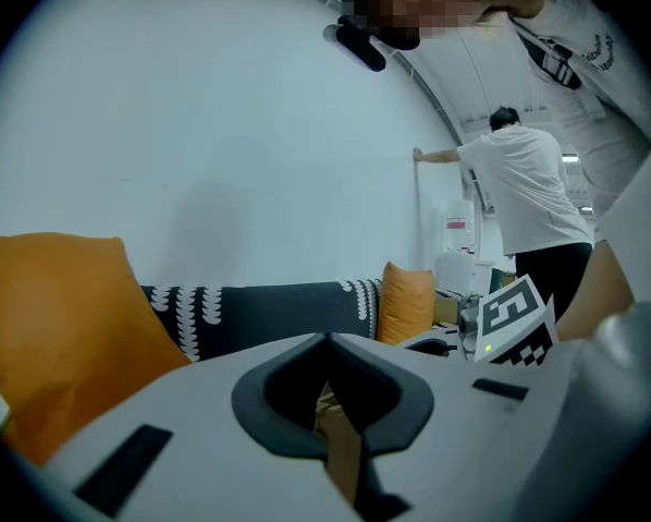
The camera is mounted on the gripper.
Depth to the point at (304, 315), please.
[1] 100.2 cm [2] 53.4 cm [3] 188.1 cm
[2] 53.4 cm
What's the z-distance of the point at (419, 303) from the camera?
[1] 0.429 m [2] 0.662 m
[2] 0.662 m
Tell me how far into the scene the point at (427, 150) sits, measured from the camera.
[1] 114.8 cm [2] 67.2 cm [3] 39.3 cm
[1] 114.8 cm
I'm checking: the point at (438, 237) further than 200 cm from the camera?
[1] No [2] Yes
[1] No
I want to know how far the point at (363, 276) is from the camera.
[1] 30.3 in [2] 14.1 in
[1] 30.3 in
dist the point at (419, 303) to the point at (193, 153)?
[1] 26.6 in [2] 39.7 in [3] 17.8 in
[2] 39.7 in
